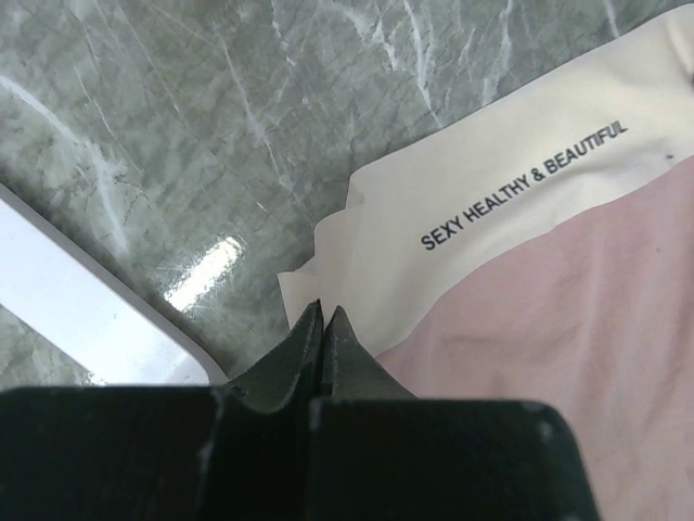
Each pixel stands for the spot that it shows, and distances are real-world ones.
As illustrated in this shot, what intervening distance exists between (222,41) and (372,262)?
0.115 metres

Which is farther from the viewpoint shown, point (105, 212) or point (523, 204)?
point (523, 204)

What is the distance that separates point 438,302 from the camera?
7.69 inches

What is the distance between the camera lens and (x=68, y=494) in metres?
0.029

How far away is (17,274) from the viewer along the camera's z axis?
155 millimetres

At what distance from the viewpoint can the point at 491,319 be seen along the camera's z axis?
0.201m

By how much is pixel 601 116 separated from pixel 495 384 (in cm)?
14.2

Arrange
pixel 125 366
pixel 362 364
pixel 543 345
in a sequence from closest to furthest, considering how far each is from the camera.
pixel 362 364 < pixel 125 366 < pixel 543 345

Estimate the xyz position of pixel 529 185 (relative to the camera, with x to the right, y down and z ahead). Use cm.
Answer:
(8.8, -3.7, 20.1)

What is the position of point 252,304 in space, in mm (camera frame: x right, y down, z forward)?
(-42, 18, 189)

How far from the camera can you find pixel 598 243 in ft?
0.687

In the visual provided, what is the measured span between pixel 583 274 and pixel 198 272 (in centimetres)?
18.3

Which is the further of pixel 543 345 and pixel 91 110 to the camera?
pixel 543 345

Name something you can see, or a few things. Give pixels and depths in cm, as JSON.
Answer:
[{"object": "white strip", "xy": [88, 304], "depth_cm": 16.0}, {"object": "underwear", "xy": [564, 358], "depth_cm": 20.7}, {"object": "cream waistband", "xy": [487, 185], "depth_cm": 19.8}, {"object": "green marble tabletop", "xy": [195, 130], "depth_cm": 18.2}]

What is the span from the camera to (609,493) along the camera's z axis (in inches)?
8.48

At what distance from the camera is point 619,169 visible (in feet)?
0.681

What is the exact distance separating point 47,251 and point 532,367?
21.5 cm

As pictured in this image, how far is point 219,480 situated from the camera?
0.037m
